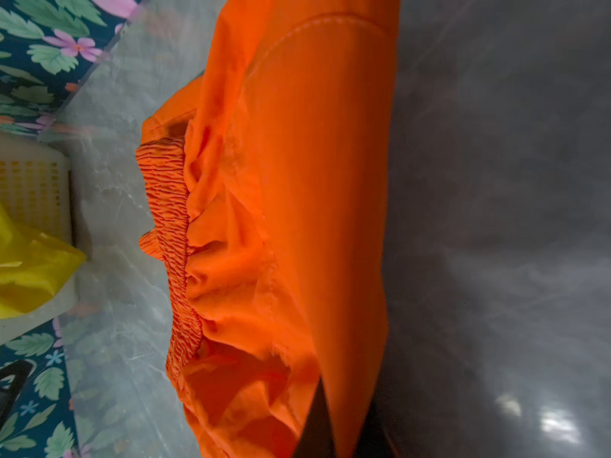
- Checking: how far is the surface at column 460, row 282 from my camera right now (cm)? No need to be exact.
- ~12 cm
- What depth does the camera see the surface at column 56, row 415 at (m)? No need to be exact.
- ~0.76 m
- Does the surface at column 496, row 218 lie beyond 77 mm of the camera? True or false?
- True
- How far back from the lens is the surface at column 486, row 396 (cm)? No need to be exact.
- ~12 cm
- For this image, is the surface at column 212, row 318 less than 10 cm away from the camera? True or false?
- False
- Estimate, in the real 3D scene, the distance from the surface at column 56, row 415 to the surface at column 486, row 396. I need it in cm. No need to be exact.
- ~103 cm
